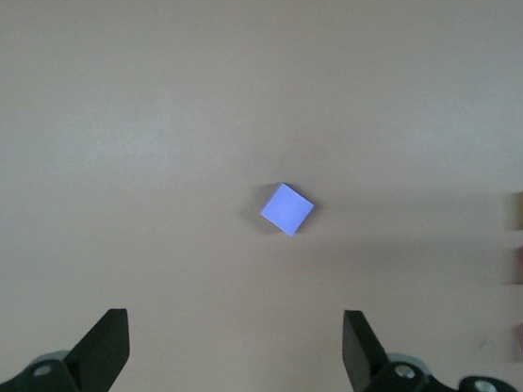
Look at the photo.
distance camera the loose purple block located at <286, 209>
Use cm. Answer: 56
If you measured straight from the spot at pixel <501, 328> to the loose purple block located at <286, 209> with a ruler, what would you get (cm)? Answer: 44
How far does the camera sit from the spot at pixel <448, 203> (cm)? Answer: 62
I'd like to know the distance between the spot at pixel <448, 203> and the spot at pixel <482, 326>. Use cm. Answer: 23
